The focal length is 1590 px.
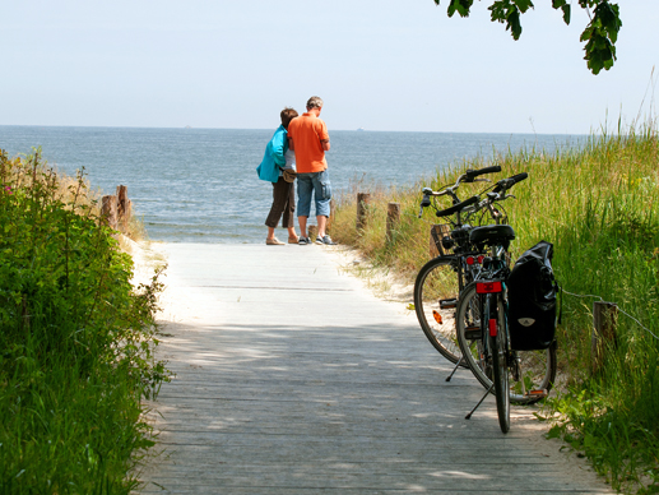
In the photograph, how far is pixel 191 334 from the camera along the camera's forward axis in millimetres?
13740

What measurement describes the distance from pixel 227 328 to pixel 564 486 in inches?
286

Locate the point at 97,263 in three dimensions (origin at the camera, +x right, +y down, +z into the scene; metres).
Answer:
(-1.47, 0.10, 10.11)

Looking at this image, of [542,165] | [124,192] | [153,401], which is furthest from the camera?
[124,192]

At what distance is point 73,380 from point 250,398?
191cm

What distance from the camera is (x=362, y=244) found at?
25498mm

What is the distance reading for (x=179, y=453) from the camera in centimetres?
797

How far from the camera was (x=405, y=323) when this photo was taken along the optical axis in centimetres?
1540

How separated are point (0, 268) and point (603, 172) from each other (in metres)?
10.7

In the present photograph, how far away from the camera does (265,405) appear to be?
9.68 m

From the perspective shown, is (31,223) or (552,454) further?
(31,223)

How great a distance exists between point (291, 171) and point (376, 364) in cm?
1467

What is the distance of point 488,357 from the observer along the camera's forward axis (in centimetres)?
980

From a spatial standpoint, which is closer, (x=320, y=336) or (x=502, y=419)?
(x=502, y=419)

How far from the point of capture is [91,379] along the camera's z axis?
8.67 meters

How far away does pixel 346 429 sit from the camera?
885cm

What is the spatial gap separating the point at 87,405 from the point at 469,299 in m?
3.06

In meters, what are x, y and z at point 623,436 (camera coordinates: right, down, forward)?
(1.50, 0.96, 8.12)

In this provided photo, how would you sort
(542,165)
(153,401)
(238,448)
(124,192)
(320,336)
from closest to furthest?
(238,448) < (153,401) < (320,336) < (542,165) < (124,192)

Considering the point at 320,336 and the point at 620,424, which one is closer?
the point at 620,424

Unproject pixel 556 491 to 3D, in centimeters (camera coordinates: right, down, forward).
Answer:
(104, 112, 728)

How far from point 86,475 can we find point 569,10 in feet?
24.4

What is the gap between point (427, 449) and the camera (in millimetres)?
8295
